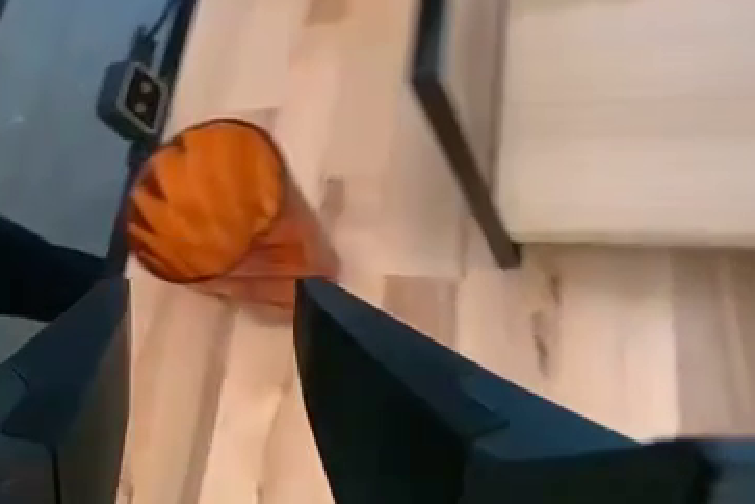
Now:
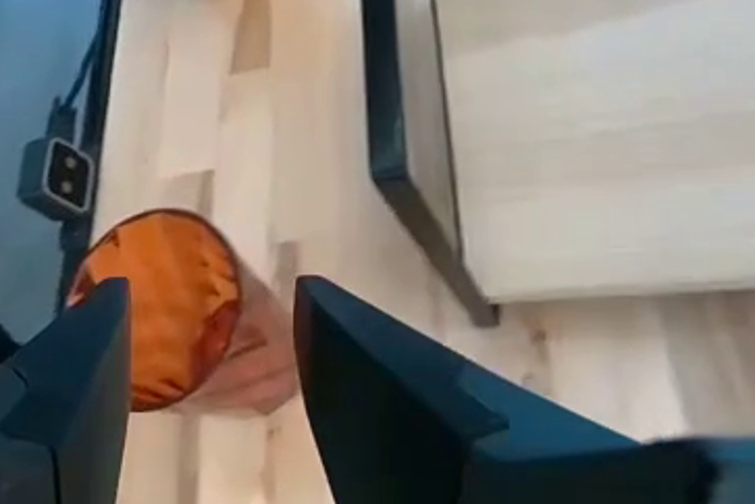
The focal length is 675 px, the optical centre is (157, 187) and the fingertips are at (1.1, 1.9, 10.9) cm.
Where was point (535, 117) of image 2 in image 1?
[585, 78]
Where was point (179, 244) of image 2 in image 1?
[238, 155]
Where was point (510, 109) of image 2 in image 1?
[563, 69]
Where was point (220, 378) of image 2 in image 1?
[261, 266]
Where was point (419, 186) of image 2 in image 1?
[454, 99]
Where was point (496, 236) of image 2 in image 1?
[528, 181]
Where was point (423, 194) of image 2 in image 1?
[458, 115]
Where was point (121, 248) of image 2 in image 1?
[185, 154]
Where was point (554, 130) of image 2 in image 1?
[601, 91]
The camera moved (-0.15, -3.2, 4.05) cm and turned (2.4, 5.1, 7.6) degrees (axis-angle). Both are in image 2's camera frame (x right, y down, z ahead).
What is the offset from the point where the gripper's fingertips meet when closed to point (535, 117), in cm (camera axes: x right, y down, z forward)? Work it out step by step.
Same point in image 1: (585, 78)
Lens distortion: small
Corrected for the turn = (585, 78) rotated by (-2.4, -5.1, -7.6) degrees = (488, 63)
Disparity in y = 63 - 117 = -54 px
Pixels from centre = 63 - 187 = -124 px
Depth = (focal length * move down - pixels from centre * move ahead) / disparity = (675 * (-3.2) - (-124) * 4.05) / (-54) = (-2160 - (-502.2)) / (-54) = -1657.8 / (-54) = 30.7 cm
Right of the camera = (x - centre x) * depth / focal length = (535 - 157) * 30.7 / 675 = 17.2 cm
Down from the camera = (y - centre y) * depth / focal length = (117 - 187) * 30.7 / 675 = -3.2 cm
Offset = (right, down, depth) - fingertips = (17.2, -3.2, 30.7) - (1.1, 1.9, 10.9) = (16.1, -5.1, 19.8) cm
Between the fingers? no
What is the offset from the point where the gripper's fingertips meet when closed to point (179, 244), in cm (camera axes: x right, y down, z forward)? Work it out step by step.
Same point in image 1: (238, 155)
Lens distortion: small
Corrected for the turn = (238, 155) rotated by (-2.4, -5.1, -7.6) degrees = (175, 177)
Disparity in y = 177 - 244 = -67 px
Pixels from centre = 177 - 187 = -10 px
Depth = (focal length * move down - pixels from centre * move ahead) / disparity = (675 * (-3.2) - (-10) * 4.05) / (-67) = (-2160 - (-40.5)) / (-67) = -2119.5 / (-67) = 31.6 cm
Right of the camera = (x - centre x) * depth / focal length = (179 - 157) * 31.6 / 675 = 1.0 cm
Down from the camera = (y - centre y) * depth / focal length = (244 - 187) * 31.6 / 675 = 2.7 cm
Offset = (right, down, depth) - fingertips = (1.0, 2.7, 31.6) - (1.1, 1.9, 10.9) = (-0.1, 0.8, 20.7) cm
Between the fingers? no
